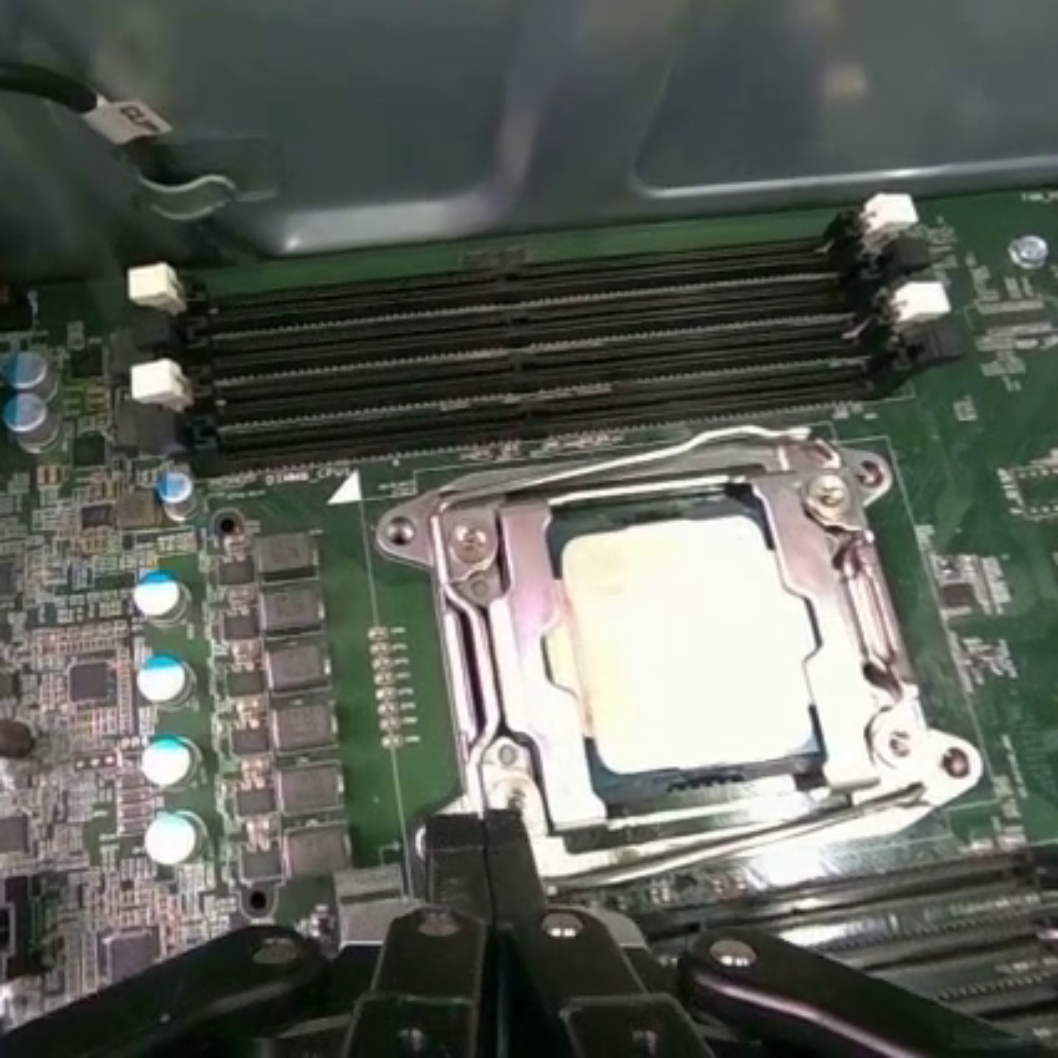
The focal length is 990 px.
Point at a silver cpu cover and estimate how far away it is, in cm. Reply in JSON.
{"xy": [665, 616], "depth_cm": 17.7}
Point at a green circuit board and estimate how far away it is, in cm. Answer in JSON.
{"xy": [1049, 529], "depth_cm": 19.5}
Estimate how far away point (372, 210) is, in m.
0.203
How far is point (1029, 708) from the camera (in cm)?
18.2
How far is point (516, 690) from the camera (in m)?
0.173
